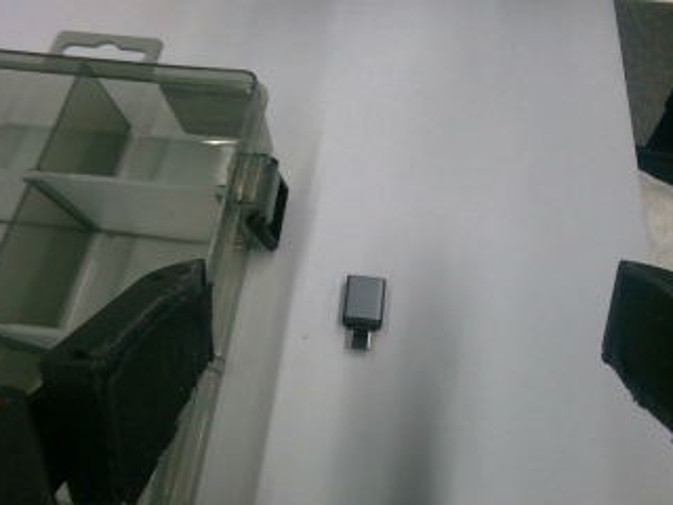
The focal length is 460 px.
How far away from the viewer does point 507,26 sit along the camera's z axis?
222mm

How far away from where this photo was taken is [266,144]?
18.2 cm

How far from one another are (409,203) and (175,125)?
0.103 meters

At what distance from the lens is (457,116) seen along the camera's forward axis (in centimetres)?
20.3

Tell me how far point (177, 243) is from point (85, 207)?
0.034 meters

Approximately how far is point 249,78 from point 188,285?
103mm

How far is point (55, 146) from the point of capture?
160 mm

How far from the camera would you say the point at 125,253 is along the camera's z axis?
0.184 m

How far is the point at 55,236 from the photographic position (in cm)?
16.6

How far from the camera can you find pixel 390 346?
0.545ft

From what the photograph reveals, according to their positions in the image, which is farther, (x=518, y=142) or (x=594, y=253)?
(x=518, y=142)

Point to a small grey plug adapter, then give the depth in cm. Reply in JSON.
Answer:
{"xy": [364, 306], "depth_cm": 16.4}

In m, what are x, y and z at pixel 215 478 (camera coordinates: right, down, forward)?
(-0.040, 0.075, 0.153)

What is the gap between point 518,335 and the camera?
165 mm

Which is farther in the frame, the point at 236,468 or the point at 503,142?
the point at 503,142

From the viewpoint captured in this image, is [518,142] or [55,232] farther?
[518,142]

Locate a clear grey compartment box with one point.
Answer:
(57, 200)

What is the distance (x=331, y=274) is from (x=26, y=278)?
10.1 centimetres

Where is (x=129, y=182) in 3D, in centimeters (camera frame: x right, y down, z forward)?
(-6.5, -2.2, 14.8)
